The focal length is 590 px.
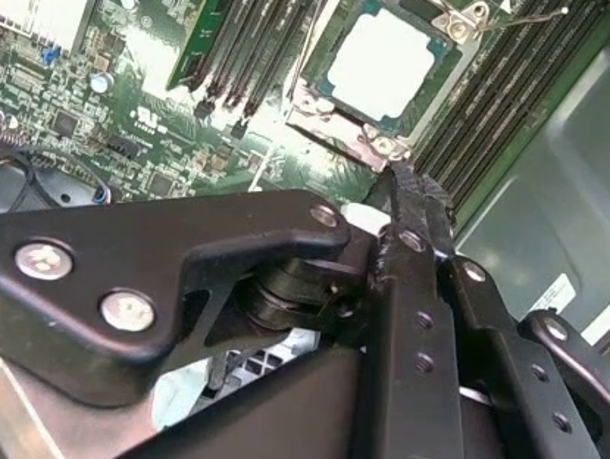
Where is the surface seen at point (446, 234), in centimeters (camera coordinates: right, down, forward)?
(3.4, 0.1, 13.9)

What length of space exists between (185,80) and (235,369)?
0.589 feet

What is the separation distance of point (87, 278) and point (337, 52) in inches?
9.34

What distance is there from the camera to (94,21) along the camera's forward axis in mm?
300

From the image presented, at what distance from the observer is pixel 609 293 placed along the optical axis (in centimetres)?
19.4

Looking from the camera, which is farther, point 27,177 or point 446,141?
point 27,177

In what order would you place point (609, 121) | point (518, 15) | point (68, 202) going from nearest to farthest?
point (609, 121), point (518, 15), point (68, 202)

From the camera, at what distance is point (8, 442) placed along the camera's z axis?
0.233 ft

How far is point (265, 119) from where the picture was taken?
1.034ft

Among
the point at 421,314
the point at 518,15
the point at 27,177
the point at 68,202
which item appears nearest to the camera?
the point at 421,314

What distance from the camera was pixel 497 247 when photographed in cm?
28.9

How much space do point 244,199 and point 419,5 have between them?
20.7 centimetres

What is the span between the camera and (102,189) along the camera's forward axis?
333 mm

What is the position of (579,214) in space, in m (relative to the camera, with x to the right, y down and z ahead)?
(0.115, -0.007, 0.235)

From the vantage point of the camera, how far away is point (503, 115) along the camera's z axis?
29.8 centimetres

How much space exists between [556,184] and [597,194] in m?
0.03

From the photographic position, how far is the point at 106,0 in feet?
0.97

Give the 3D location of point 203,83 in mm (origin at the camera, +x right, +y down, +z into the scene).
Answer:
(-51, -75, 306)

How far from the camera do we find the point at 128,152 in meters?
0.33

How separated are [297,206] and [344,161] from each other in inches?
8.34

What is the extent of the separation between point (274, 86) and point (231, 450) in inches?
10.25

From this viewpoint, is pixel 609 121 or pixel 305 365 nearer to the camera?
pixel 305 365

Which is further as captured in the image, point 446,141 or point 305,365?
point 446,141
